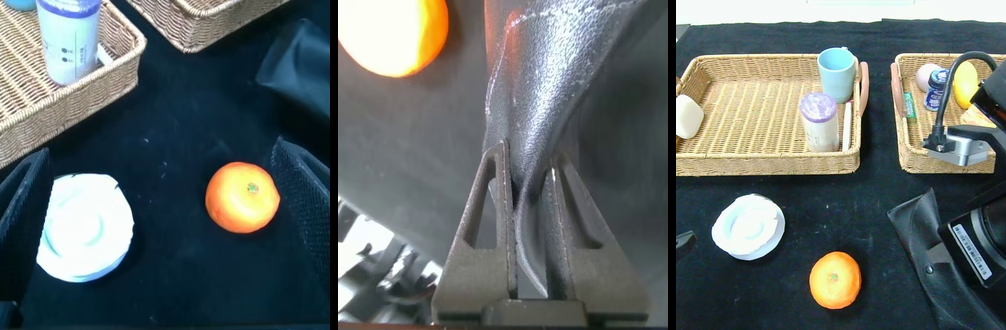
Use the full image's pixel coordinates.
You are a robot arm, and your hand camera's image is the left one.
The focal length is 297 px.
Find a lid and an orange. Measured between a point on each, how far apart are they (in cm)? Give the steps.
Lid: pixel (85, 227), depth ≈ 28.1 cm
Orange: pixel (243, 196), depth ≈ 29.5 cm
Gap across the image ≈ 15.7 cm
Depth gap = 29.5 - 28.1 = 1.4 cm
Total distance = sqrt(gap across the image^2 + depth gap^2) = sqrt(15.7^2 + 1.4^2) = 15.8 cm
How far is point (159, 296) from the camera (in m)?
0.29
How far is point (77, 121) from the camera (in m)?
0.36
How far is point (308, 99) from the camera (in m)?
0.29
